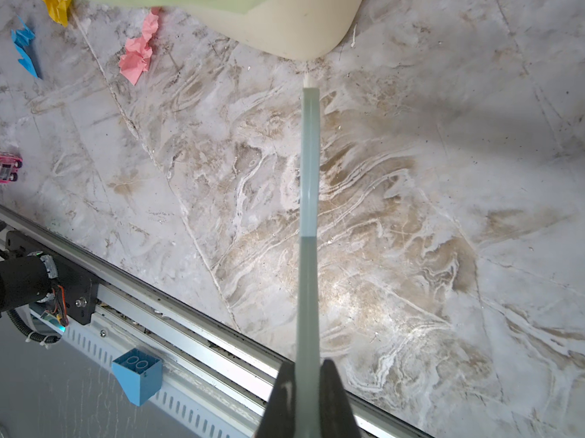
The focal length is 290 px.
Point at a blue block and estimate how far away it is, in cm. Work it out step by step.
Location: (136, 368)
Endpoints: (128, 351), (153, 395)
Apparent size = √((153 - 128)² + (395 - 351)²) = 51 px
True size ≈ 6.2 cm
Depth = focal length · true size / apparent size = 290 · 6.2 / 51 = 35.3 cm
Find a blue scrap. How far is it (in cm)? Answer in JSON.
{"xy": [24, 35], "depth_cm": 41.3}
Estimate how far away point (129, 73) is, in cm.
35.3
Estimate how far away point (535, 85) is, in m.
0.222
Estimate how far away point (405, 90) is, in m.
0.254
